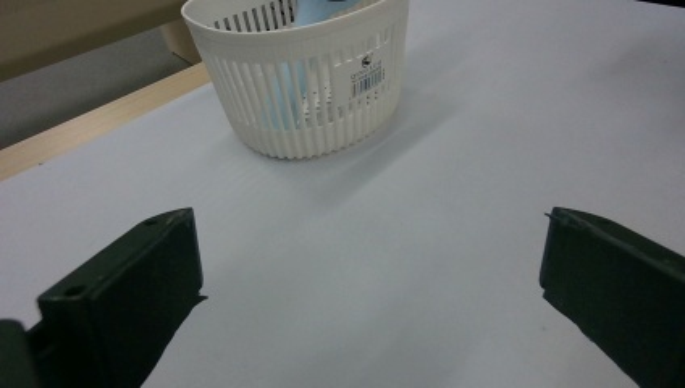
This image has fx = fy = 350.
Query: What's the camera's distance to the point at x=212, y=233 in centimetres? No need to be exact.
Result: About 23 cm.
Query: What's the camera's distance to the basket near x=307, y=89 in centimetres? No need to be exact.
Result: About 22 cm.
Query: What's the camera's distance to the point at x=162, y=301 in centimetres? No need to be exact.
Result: About 7 cm.
